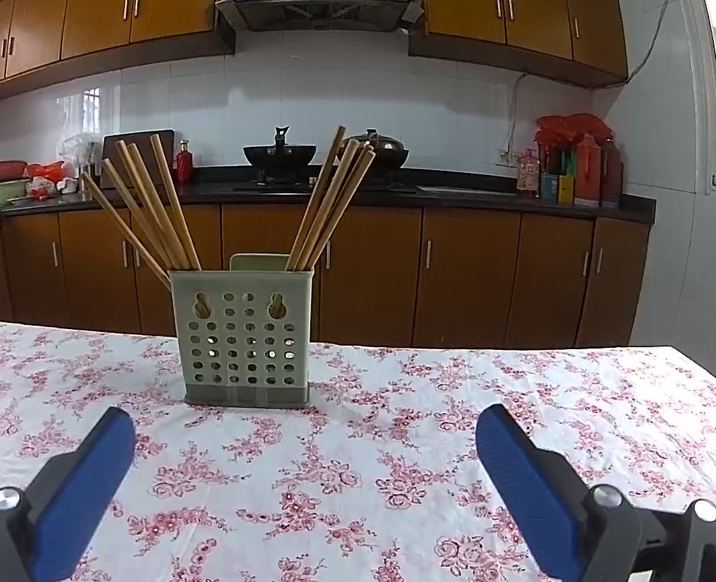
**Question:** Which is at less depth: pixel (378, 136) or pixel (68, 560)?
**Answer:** It's pixel (68, 560).

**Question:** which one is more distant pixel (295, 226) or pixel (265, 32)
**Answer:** Pixel (265, 32) is farther.

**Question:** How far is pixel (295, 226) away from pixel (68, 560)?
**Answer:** 4.9 feet or so.

